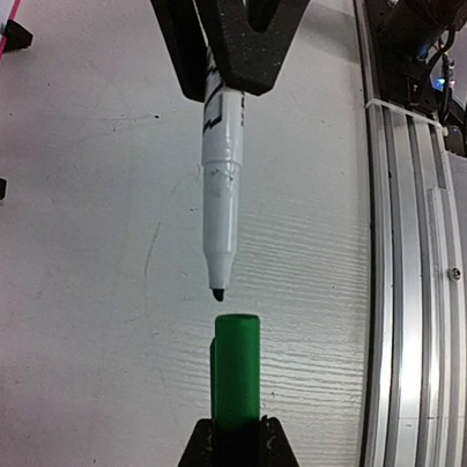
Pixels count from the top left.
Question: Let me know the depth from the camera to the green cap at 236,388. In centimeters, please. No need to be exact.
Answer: 9 cm.

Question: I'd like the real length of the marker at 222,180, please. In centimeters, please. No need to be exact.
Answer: 5 cm.

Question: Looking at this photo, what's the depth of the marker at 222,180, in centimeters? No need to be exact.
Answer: 9 cm.

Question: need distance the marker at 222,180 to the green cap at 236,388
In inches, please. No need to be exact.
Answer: 2 in.

